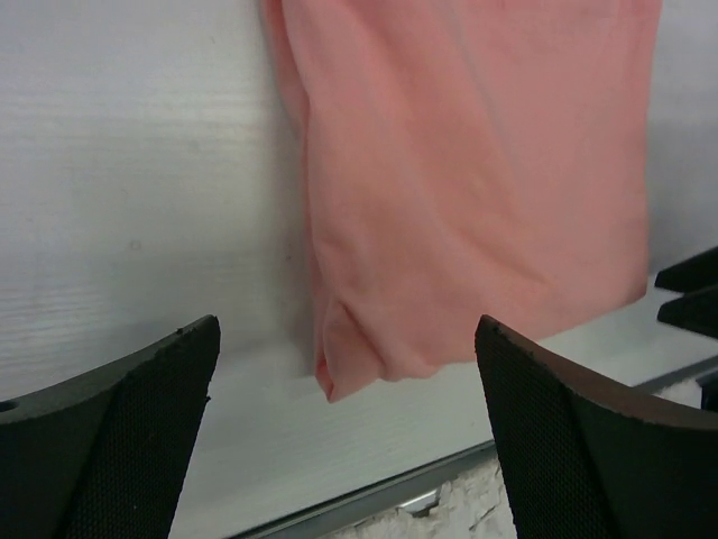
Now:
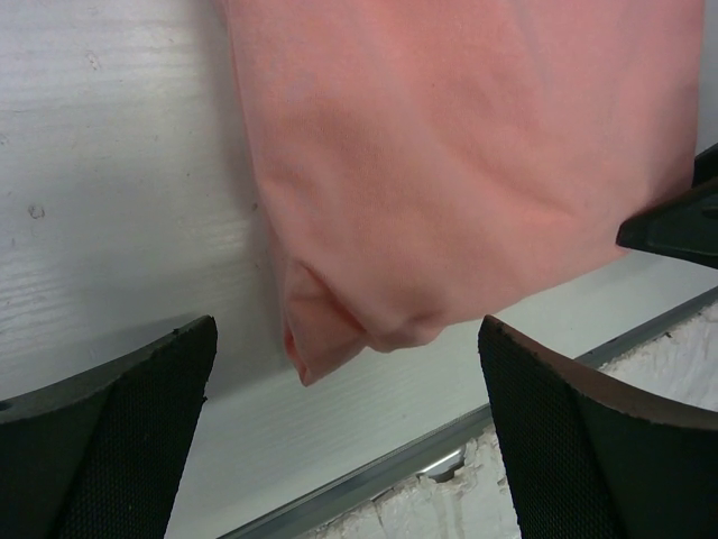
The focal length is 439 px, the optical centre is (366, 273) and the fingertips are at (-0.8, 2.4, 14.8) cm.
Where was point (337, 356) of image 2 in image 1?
[358, 380]
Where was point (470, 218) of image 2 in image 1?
[464, 279]
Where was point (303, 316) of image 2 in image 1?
[337, 343]
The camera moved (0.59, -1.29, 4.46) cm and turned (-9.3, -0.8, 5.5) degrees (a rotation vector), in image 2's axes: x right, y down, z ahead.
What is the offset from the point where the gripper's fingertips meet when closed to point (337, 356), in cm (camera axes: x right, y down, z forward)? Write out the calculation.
Same point in image 1: (358, 380)
Lens distortion: small
Corrected for the turn = (358, 380) rotated by (9.3, 0.8, -5.5) degrees = (371, 307)
Disparity in y = 307 - 356 = -49 px
Pixels from centre = 307 - 273 = 34 px
Depth = (focal length · move down - pixels from centre · move ahead) / disparity = (439 · (-1.29) - 34 · 4.46) / (-49) = (-566.31 - 151.64) / (-49) = -717.95 / (-49) = 14.7 cm
Right of the camera = (x - centre x) · depth / focal length = (337 - 366) · 14.7 / 439 = -1.0 cm
Down from the camera = (y - centre y) · depth / focal length = (356 - 273) · 14.7 / 439 = 2.8 cm
From the fingertips = (right, down, depth) - fingertips = (-1.0, 2.8, 14.7) - (-0.8, 2.4, 14.8) = (-0.2, 0.4, -0.1) cm
Would the fingertips close on that exact spot? yes
